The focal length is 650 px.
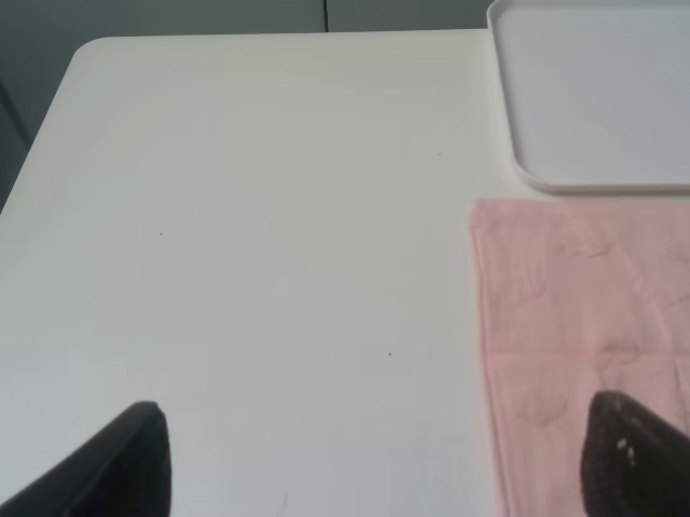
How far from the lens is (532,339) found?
1.429ft

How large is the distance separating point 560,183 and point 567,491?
247 millimetres

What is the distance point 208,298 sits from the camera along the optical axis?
46.3 cm

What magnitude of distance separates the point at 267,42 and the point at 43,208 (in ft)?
0.926

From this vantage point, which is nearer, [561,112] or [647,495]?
[647,495]

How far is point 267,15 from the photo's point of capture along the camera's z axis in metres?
0.748

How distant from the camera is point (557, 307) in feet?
1.482

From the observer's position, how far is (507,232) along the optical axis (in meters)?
0.497

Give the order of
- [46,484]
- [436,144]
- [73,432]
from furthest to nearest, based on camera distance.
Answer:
[436,144]
[73,432]
[46,484]

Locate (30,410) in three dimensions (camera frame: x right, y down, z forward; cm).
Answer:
(-19.4, 9.6, 40.9)

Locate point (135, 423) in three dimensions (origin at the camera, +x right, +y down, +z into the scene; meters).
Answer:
(-0.032, 0.025, 0.100)

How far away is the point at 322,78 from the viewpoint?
630mm

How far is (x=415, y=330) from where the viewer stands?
17.44 inches

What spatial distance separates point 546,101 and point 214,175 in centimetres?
30.3

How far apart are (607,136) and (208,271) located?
1.159ft

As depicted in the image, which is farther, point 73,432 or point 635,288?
point 635,288

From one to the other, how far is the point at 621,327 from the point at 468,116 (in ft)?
0.788

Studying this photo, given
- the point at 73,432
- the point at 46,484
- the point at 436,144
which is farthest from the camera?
the point at 436,144

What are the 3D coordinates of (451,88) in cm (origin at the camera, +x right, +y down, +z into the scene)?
(9.9, -15.6, 61.6)

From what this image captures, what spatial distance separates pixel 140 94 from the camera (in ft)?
2.024

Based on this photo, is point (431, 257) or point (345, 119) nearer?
point (431, 257)

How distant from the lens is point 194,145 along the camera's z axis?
1.867 ft

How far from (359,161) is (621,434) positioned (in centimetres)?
46.9
